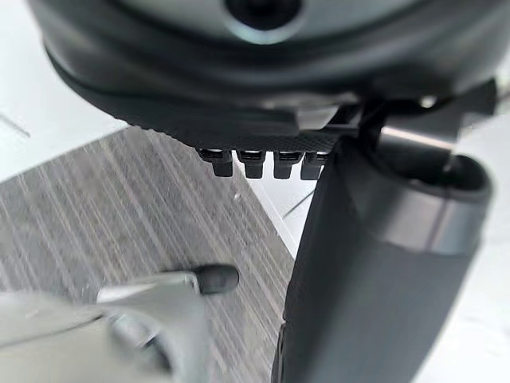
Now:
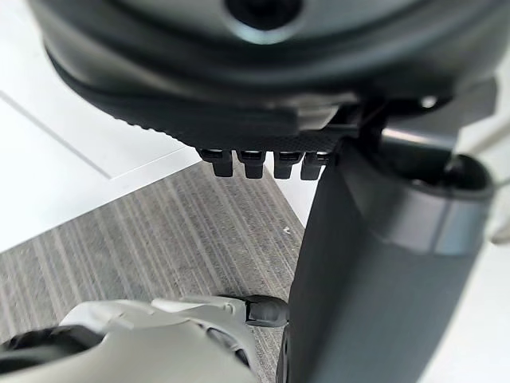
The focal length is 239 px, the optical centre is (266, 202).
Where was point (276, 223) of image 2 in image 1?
[227, 189]
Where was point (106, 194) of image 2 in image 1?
[28, 157]
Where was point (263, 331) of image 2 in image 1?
[211, 299]
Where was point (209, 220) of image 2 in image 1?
[152, 187]
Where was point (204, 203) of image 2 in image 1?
[146, 168]
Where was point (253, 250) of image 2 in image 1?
[200, 219]
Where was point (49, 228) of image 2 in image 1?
out of view
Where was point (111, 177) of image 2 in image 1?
[32, 134]
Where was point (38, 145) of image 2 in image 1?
out of view
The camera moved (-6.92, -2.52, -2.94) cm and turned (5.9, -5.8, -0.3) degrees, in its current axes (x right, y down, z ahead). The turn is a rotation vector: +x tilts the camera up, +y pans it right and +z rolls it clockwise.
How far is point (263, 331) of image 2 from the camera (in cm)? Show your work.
Same point in image 1: (211, 299)
Lens distortion: small
Corrected for the turn = (211, 299) rotated by (-5.9, 5.8, 0.3) degrees = (233, 327)
Parallax in x = 233 - 263 = -30 px
Pixels from centre = 233 - 266 = -33 px
Depth = (focal length × move right - pixels from centre × move ahead) / parallax = (239 × (-6.92) - (-33) × (-2.94)) / (-30) = (-1653.88 - 97.02) / (-30) = -1750.9 / (-30) = 58.4 cm
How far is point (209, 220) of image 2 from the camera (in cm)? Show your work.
Same point in image 1: (152, 187)
Lens distortion: small
Corrected for the turn = (152, 187) rotated by (-5.9, 5.8, 0.3) degrees = (181, 211)
Parallax in x = 181 - 209 = -28 px
Pixels from centre = 181 - 266 = -85 px
Depth = (focal length × move right - pixels from centre × move ahead) / parallax = (239 × (-6.92) - (-85) × (-2.94)) / (-28) = (-1653.88 - 249.9) / (-28) = -1903.78 / (-28) = 68.0 cm
